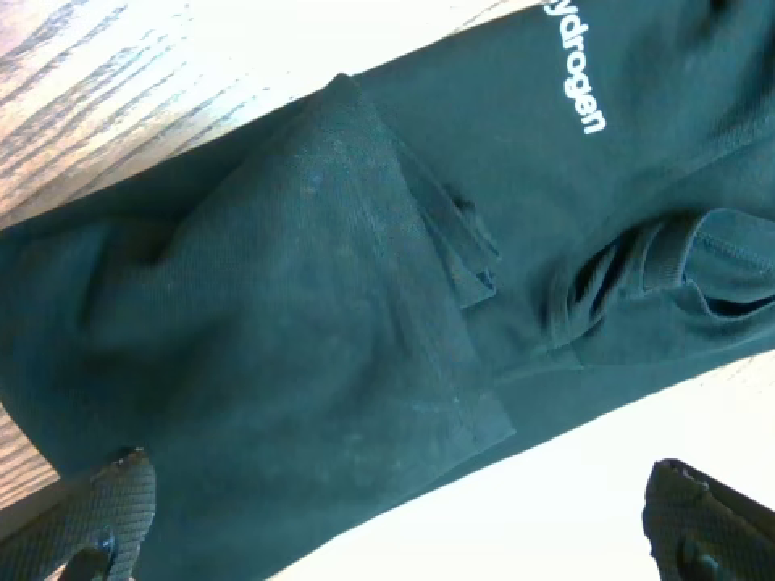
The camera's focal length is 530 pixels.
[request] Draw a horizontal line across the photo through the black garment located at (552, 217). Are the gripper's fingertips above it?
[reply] No.
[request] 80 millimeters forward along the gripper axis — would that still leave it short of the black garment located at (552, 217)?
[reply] yes
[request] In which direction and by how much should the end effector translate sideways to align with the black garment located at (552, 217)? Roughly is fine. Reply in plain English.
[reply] The left-right offset of the black garment located at (552, 217) with respect to the end effector is 3 inches right.
